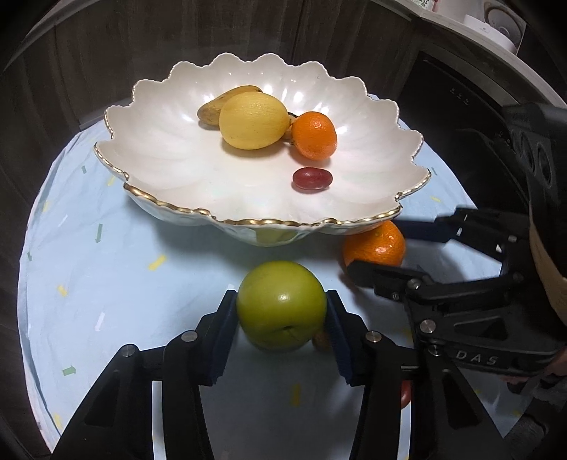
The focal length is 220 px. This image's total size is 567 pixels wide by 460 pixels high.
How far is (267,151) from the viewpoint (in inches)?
7.69

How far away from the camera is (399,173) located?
15.3 centimetres

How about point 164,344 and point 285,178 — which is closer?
point 164,344

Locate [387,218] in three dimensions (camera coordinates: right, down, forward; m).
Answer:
(0.052, -0.011, 0.097)

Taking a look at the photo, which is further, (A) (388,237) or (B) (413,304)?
(A) (388,237)

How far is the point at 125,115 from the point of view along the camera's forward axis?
5.15 inches

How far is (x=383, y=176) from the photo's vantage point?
16.9cm

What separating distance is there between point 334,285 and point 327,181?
0.083 metres

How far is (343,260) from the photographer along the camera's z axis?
155 millimetres

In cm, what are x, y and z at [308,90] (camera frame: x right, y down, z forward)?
(3.6, -19.5, 23.3)

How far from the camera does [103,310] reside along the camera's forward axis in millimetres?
105

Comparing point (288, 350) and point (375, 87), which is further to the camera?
point (375, 87)

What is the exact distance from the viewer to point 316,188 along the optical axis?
16.9 cm

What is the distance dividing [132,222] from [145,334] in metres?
0.086

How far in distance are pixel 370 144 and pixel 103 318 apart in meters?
0.282

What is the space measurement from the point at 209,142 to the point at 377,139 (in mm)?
173

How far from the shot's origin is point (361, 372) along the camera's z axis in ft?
0.204

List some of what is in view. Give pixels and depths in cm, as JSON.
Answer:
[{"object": "small banana", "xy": [212, 105], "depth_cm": 18.0}, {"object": "white scalloped bowl", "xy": [247, 220], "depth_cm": 8.2}, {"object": "red grape", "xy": [312, 178], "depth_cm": 16.4}, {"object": "lemon", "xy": [253, 120], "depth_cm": 15.6}, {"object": "green apple", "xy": [281, 308], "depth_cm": 9.2}, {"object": "mandarin", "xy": [314, 134], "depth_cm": 16.6}]
